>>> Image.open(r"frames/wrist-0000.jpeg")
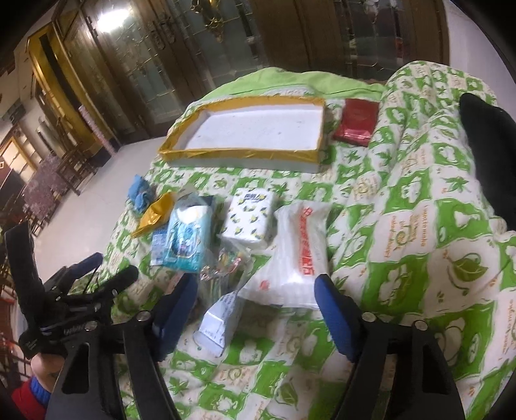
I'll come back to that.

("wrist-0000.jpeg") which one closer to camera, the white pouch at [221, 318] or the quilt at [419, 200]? quilt
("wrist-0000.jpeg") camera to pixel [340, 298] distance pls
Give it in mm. 86
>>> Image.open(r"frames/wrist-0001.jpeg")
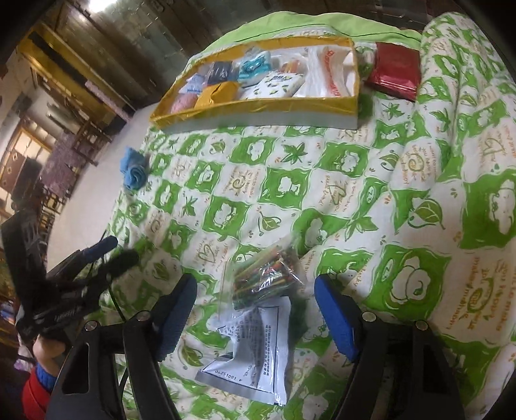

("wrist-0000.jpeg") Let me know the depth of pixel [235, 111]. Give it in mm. 406
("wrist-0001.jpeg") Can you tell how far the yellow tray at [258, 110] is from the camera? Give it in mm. 180
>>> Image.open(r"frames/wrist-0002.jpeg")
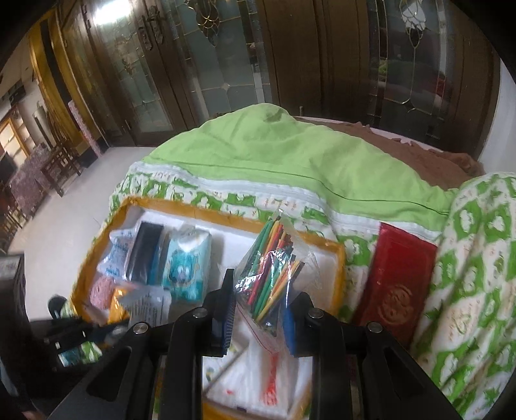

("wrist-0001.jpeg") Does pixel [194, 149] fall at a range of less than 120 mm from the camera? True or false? False
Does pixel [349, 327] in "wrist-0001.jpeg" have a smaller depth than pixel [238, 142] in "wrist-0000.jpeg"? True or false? True
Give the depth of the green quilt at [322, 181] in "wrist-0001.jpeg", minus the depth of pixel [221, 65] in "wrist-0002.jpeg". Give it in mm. -561
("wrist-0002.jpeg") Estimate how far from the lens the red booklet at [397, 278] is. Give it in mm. 149
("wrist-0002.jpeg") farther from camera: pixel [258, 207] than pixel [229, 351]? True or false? True
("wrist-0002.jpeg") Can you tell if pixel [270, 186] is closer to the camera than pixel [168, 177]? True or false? True
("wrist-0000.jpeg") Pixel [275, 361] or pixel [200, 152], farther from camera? pixel [200, 152]
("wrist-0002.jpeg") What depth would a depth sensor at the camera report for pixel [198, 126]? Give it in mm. 1113
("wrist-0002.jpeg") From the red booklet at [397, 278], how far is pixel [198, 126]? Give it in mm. 1268
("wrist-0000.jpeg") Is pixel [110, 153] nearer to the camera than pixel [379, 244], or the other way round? pixel [379, 244]
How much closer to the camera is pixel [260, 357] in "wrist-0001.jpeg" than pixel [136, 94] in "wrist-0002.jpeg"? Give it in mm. 954
